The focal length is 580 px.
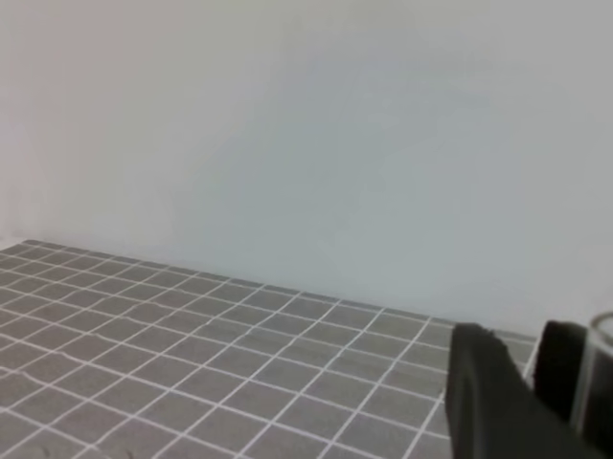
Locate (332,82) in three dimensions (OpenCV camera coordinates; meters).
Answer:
(0.034, -0.151, 0.540)

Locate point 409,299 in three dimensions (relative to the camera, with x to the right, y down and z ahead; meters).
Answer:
(0.111, 0.053, 0.571)

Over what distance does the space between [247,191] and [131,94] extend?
0.180 m

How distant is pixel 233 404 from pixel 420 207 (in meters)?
0.245

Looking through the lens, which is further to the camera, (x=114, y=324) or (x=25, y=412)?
(x=114, y=324)

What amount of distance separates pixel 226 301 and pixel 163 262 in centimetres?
15.3

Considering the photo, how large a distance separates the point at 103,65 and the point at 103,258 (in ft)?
0.784

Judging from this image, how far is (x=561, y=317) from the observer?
0.503 meters

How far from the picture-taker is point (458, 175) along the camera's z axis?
1.671ft

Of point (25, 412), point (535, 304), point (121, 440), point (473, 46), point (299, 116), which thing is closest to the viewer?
point (121, 440)

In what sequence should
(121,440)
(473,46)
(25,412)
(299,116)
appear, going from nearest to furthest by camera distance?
(121,440), (25,412), (473,46), (299,116)

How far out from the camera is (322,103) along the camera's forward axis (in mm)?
551

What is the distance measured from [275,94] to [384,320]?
245 millimetres

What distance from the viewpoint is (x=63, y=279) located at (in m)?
0.690

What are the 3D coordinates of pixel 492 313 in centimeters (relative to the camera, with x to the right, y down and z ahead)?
(17.9, 6.1, 53.2)

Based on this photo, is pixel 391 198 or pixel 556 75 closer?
pixel 556 75

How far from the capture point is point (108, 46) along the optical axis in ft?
2.161

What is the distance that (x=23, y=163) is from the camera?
2.637 ft

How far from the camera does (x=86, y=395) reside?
0.451 metres

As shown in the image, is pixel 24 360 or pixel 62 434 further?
pixel 24 360

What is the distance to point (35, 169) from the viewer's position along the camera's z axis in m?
0.795

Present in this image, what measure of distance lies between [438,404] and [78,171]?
1.792 feet

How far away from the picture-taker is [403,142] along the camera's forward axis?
0.524m
